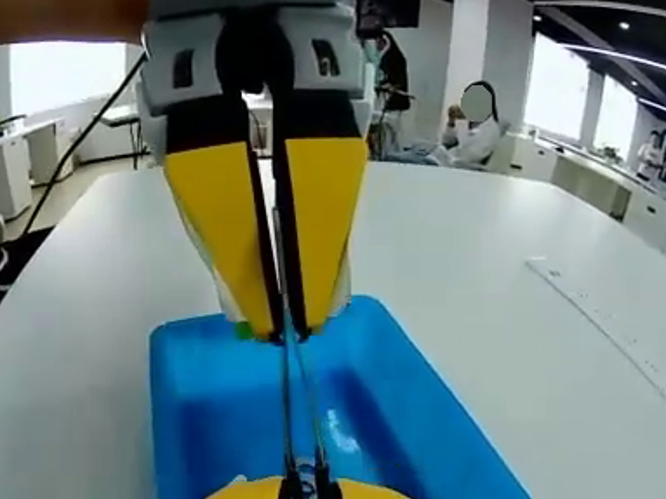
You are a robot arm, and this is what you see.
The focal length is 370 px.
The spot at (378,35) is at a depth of 1.66m.
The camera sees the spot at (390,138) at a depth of 2.30m.
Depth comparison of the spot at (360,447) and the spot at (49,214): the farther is the spot at (49,214).
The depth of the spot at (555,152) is 2.53m.
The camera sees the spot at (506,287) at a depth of 0.34m.
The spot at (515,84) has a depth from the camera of 3.57m.
